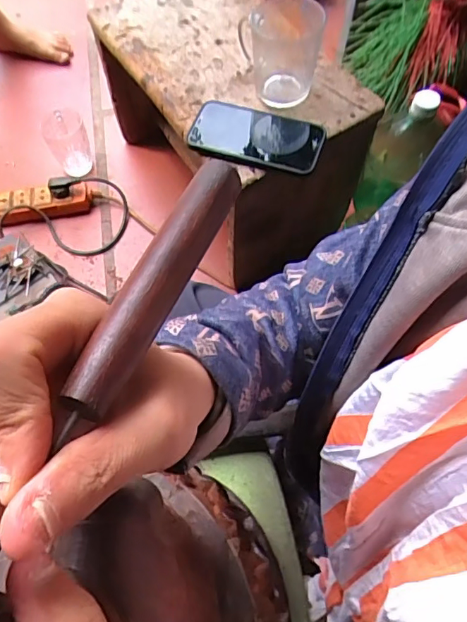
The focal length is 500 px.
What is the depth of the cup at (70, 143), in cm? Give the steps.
Opposite edges: (55, 109), (82, 177)
Real size ≈ 13.9 cm
Size in pixels = √((82 − 55)² + (177 − 109)²) = 73 px
Depth = focal length × real size ÷ size in pixels = 500 × 13.9 ÷ 73 = 95.2 cm
